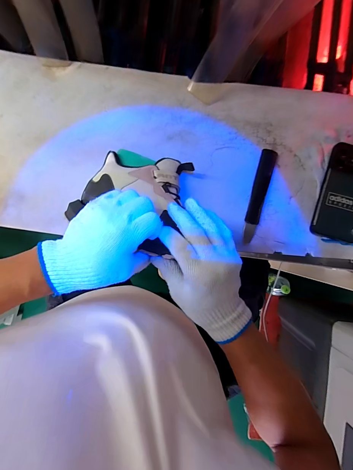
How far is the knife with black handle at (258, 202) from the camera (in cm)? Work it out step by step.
Endpoints: (270, 149), (245, 244)
Real span ≈ 17.2 cm
Span in the image = √((270 - 245)² + (244 - 149)²) = 98 px
Focal length ≈ 240 px
Distance from the camera = focal length × real span / span in the image = 240 × 17.2 / 98 = 42.1 cm
